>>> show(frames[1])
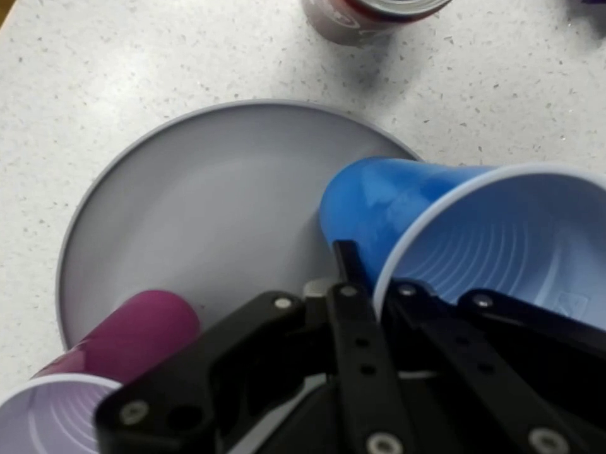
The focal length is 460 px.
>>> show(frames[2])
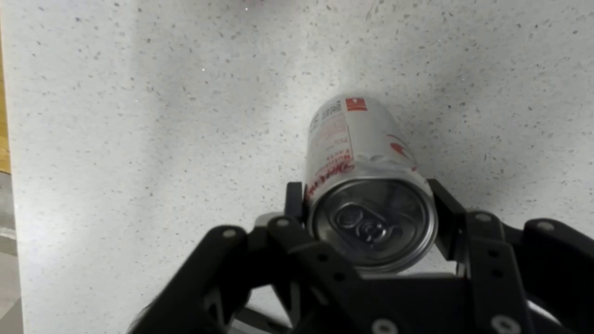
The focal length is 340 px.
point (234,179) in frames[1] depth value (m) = 0.277
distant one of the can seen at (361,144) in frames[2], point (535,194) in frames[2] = point (535,194) in frames[2]
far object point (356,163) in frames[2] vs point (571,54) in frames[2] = point (571,54) in frames[2]
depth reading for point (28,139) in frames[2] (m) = 0.256
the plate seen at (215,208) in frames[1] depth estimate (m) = 0.281
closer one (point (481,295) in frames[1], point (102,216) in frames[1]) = point (481,295) in frames[1]
